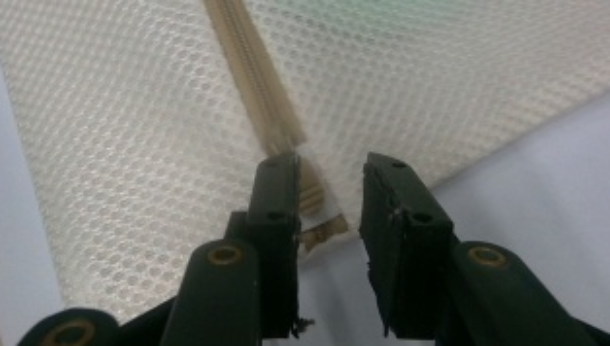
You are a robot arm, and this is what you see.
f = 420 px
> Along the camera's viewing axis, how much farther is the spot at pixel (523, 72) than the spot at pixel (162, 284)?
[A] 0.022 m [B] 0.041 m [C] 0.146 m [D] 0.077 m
[B] 0.041 m
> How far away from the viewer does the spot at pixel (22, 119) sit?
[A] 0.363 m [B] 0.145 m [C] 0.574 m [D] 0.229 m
[B] 0.145 m
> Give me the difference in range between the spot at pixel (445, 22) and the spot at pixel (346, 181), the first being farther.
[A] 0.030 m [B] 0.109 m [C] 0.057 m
[A] 0.030 m
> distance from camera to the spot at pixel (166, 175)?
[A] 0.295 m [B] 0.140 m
[B] 0.140 m
